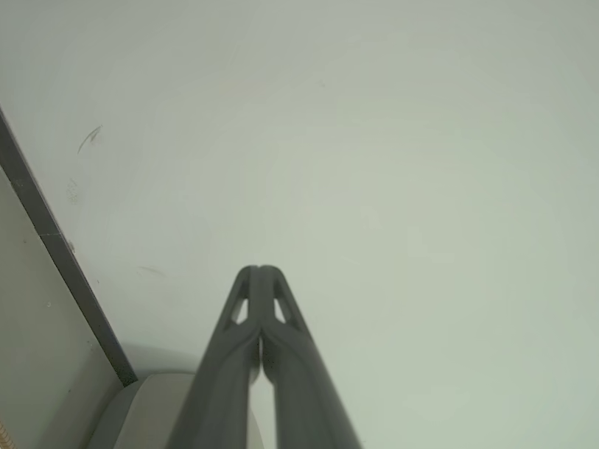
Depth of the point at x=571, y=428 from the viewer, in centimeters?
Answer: approximately 85 centimeters
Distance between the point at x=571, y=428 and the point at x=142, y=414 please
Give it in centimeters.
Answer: approximately 95 centimeters
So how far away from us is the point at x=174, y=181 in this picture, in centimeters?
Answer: approximately 56 centimeters
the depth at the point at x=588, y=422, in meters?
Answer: approximately 0.84 meters
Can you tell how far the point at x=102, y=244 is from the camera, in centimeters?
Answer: approximately 63 centimeters
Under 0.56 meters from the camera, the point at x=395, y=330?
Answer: no
